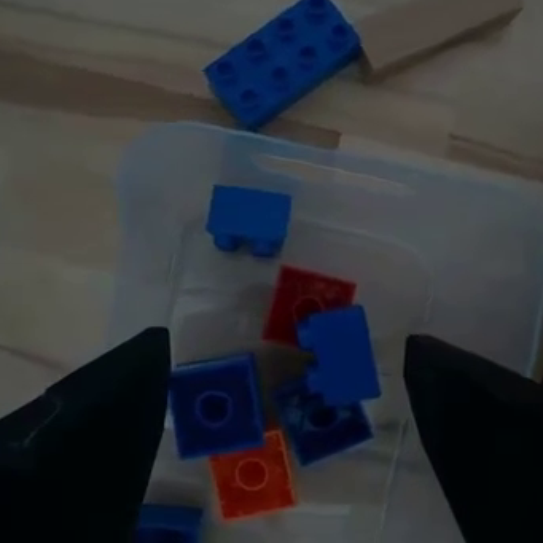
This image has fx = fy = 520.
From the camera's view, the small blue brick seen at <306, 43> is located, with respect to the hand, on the right.
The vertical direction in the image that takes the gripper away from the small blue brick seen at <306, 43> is down.
